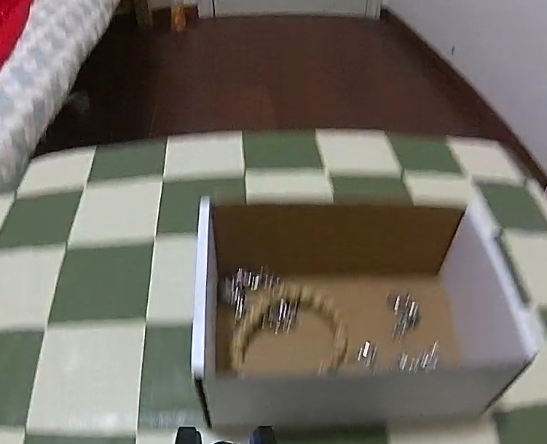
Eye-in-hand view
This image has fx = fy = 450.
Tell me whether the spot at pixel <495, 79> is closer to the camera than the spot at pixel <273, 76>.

yes

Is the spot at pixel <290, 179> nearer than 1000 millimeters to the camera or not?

yes

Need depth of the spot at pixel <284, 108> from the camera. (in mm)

1402 millimeters

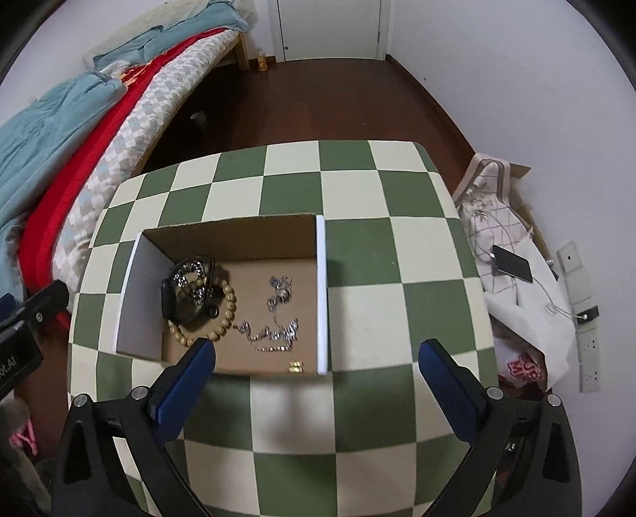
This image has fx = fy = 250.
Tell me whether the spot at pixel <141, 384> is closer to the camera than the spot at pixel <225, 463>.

no

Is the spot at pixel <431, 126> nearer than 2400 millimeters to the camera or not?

yes

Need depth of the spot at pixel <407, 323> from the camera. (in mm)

221 millimeters

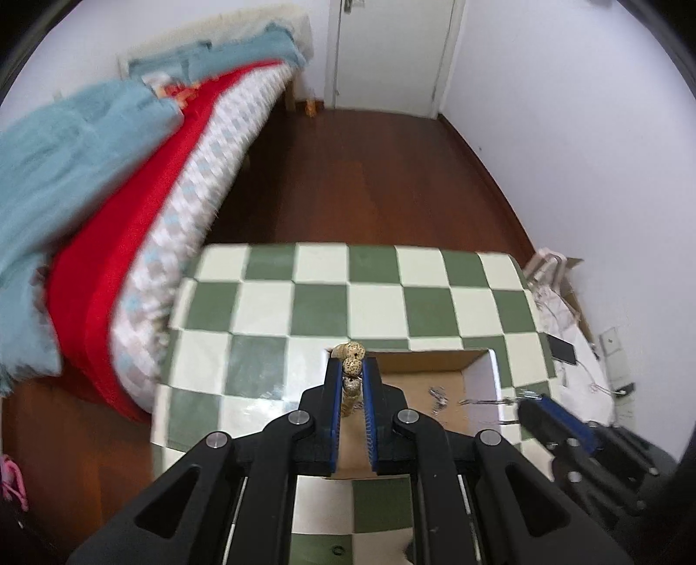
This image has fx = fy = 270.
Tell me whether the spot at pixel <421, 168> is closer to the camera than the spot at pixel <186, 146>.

no

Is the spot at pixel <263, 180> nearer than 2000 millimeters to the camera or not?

yes

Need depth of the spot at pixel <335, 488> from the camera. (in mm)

231 millimeters

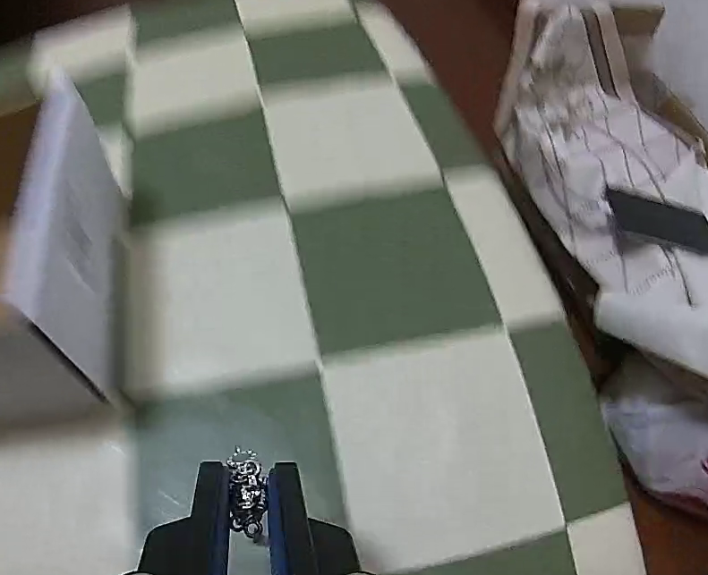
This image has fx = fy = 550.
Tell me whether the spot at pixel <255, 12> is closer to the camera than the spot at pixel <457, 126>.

no

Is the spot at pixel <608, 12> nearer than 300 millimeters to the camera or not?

no

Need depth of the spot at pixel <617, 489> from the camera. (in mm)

180 millimeters

